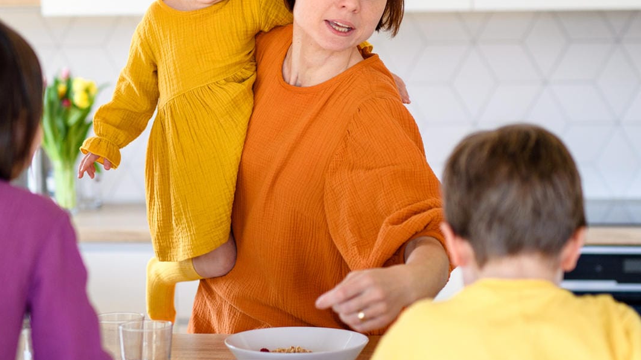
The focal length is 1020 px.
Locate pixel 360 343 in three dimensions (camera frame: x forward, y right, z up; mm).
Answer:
(1487, 57, -237)

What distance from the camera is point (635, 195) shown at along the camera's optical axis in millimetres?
3414

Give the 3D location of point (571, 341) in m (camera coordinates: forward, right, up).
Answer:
(1.04, 0.25, -0.16)

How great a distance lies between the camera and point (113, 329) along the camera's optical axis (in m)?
1.44

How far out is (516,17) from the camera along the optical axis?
3375 millimetres

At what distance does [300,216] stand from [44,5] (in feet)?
5.44

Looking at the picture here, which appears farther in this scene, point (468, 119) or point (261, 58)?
point (468, 119)

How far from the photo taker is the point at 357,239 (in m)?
1.63

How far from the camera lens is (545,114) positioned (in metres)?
3.41

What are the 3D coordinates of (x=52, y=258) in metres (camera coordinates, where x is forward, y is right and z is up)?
(1.09, -0.29, -0.08)

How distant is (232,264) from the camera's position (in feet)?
6.07

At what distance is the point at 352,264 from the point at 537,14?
197 centimetres

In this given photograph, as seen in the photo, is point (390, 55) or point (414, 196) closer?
point (414, 196)

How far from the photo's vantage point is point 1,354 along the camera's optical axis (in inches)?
42.1

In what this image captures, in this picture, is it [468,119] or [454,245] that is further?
[468,119]

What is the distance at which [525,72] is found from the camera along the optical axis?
11.1ft

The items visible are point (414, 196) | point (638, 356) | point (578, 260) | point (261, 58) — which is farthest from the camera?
point (578, 260)

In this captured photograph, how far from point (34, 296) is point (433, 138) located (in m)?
2.45

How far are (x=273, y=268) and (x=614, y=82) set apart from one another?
197 cm

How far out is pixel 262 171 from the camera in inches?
69.8

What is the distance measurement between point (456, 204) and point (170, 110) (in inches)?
34.6

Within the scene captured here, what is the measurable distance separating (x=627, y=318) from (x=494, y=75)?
2.39 meters

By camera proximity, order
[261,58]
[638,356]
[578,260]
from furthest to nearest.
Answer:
[578,260], [261,58], [638,356]
